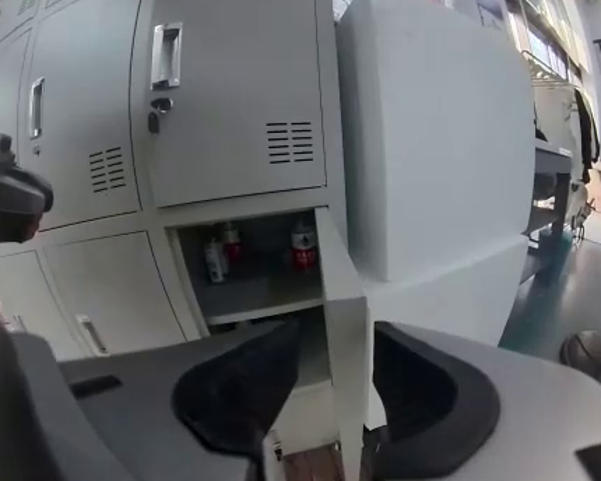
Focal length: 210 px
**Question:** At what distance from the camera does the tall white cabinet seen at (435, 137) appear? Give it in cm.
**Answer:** 26.7 centimeters

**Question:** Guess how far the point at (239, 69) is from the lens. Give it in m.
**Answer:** 0.247 meters

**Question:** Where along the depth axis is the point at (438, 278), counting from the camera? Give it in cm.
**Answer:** 33.4 centimeters

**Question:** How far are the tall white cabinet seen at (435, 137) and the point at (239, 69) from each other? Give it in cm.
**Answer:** 31.6 centimeters

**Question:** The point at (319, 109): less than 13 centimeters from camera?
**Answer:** No

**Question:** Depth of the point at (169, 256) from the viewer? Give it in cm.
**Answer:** 32.4 centimeters

